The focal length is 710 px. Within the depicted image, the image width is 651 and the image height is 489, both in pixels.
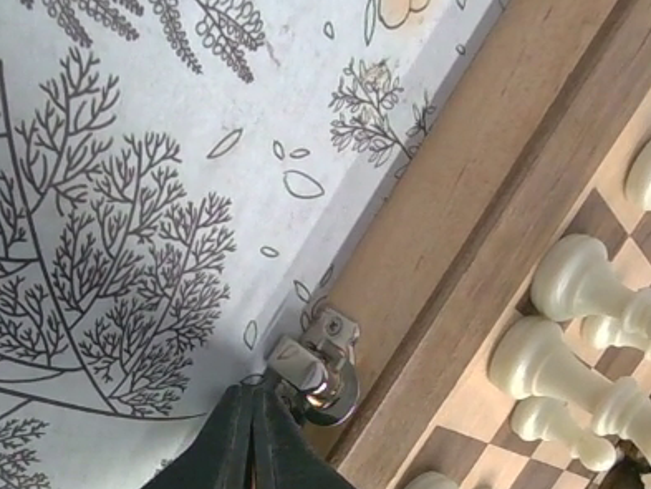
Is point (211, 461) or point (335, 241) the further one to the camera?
point (335, 241)

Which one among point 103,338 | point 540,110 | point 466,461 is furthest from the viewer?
point 466,461

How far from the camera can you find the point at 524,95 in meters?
0.14

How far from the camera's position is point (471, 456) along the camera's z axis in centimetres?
16.7

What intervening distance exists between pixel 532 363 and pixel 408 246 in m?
0.04

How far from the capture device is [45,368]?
11.3 centimetres

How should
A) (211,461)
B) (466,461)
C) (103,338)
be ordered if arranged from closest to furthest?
(211,461)
(103,338)
(466,461)

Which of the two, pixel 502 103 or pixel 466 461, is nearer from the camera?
pixel 502 103

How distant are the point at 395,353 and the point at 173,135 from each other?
60 millimetres

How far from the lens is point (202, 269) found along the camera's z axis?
127mm

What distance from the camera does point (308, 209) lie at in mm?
139

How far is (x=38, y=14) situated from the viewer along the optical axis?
9.2 centimetres

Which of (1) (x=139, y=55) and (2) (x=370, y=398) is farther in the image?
(2) (x=370, y=398)

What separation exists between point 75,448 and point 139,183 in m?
0.05

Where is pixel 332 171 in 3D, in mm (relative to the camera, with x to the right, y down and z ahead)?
(1, -14, 139)

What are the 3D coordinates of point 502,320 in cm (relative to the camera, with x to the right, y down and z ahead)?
(3.6, 1.6, 14.8)

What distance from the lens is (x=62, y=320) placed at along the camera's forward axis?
112 millimetres

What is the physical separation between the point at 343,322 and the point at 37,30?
78 mm

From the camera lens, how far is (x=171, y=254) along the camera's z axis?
12.2 centimetres

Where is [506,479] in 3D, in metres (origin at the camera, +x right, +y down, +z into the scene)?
(0.048, 0.063, 0.189)

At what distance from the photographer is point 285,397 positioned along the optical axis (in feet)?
0.47

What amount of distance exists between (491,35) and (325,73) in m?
0.04

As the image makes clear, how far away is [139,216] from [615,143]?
0.303 ft
